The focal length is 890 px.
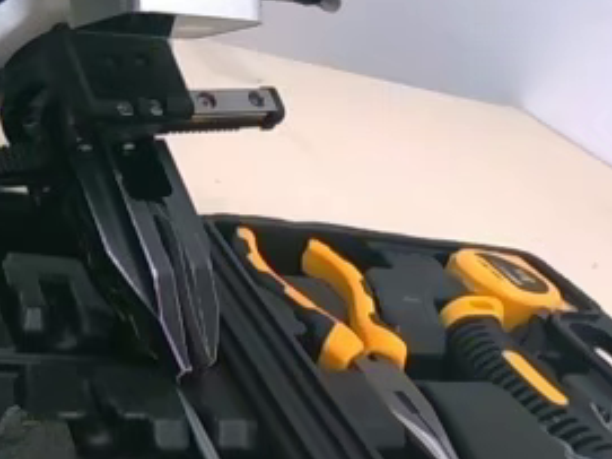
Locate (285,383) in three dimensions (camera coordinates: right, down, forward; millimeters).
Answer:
(-6, 46, 266)

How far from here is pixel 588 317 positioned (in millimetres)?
395

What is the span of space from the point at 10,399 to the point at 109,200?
67mm

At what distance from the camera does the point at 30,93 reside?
0.276 metres

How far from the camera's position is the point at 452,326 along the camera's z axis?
13.72 inches

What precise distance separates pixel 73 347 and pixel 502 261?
8.59 inches

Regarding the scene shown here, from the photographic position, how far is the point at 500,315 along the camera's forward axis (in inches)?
14.46

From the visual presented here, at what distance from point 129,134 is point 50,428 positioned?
187 mm

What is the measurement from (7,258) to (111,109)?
72 mm

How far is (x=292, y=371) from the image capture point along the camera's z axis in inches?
10.79

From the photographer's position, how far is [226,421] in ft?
0.819

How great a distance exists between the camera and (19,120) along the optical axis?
0.285 metres

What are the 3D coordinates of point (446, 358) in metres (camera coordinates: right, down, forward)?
(0.054, 0.049, 0.335)

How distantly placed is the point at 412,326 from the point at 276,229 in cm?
7.6

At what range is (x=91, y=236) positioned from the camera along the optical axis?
10.54 inches

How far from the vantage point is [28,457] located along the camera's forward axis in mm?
84

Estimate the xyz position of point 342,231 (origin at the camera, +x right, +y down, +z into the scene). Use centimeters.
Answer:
(1.6, 0.2, 39.7)
